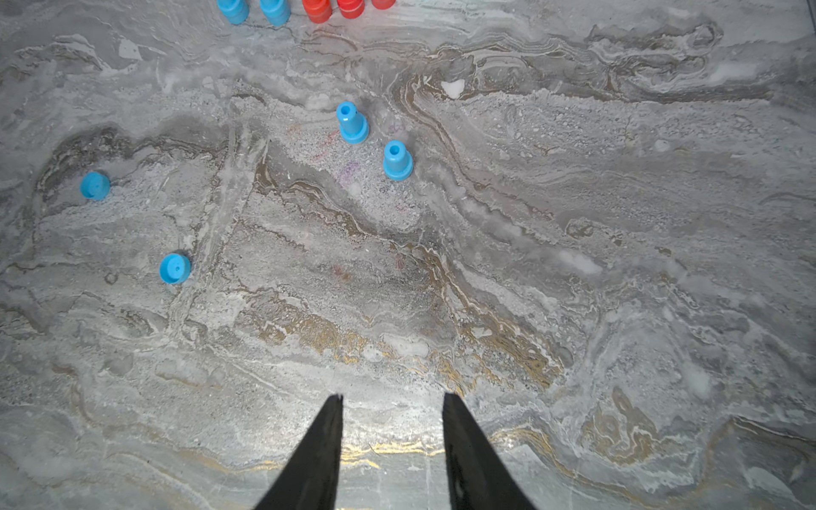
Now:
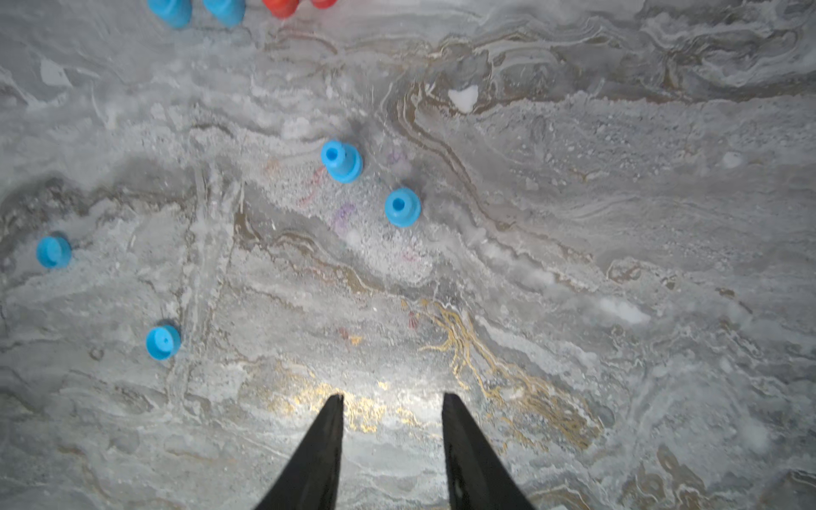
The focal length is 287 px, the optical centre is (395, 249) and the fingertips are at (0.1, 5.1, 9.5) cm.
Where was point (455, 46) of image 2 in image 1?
[449, 51]
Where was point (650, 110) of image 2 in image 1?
[597, 105]
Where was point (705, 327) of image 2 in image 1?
[648, 279]
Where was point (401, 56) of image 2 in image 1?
[407, 55]
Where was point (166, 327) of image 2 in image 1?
[180, 256]
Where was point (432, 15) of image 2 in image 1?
[432, 28]
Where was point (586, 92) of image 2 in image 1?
[548, 89]
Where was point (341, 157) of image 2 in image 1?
[352, 113]
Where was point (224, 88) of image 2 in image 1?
[264, 69]
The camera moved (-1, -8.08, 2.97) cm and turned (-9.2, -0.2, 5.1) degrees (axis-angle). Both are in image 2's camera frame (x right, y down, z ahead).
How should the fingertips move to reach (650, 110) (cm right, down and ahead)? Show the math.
Match in image 1: (597, 105)
Lens distortion: small
Corrected for the turn = (597, 105) rotated by (9.2, 0.2, -5.1) degrees = (603, 21)
Parallax in y = 21 - 110 = -89 px
Pixels from centre = 21 - 249 = -228 px
Depth = (focal length * move down - pixels from centre * move ahead) / parallax = (287 * (-8.08) - (-228) * 2.97) / (-89) = (-2318.96 - (-677.16)) / (-89) = -1641.8 / (-89) = 18.4 cm
Right of the camera ≈ 16.5 cm
Down from the camera ≈ -8.3 cm
From the fingertips = (right, down, depth) - fingertips = (16.5, -8.3, 18.4) - (0.1, 5.1, 9.5) = (16.4, -13.4, 8.9) cm
Between the fingers? no
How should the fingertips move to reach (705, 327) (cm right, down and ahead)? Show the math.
Match in image 1: (648, 279)
Lens distortion: small
Corrected for the turn = (648, 279) rotated by (9.2, 0.2, -5.1) degrees = (650, 210)
Parallax in y = 210 - 327 = -117 px
Pixels from centre = 210 - 249 = -39 px
Depth = (focal length * move down - pixels from centre * move ahead) / parallax = (287 * (-8.08) - (-39) * 2.97) / (-117) = (-2318.96 - (-115.83)) / (-117) = -2203.13 / (-117) = 18.8 cm
Right of the camera ≈ 20.4 cm
Down from the camera ≈ 4.8 cm
From the fingertips = (right, down, depth) - fingertips = (20.4, 4.8, 18.8) - (0.1, 5.1, 9.5) = (20.3, -0.3, 9.3) cm
Between the fingers? no
